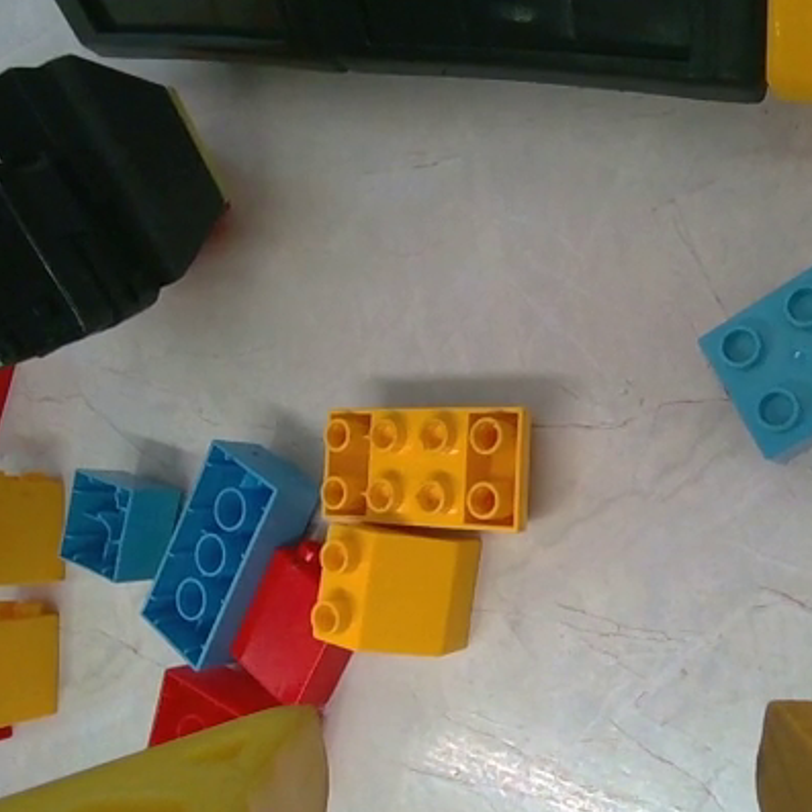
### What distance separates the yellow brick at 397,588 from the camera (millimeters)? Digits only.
211

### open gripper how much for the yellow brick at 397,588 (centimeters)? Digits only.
4.0

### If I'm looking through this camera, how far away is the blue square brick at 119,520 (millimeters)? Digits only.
281

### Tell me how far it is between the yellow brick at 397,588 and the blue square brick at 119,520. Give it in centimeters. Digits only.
13.0

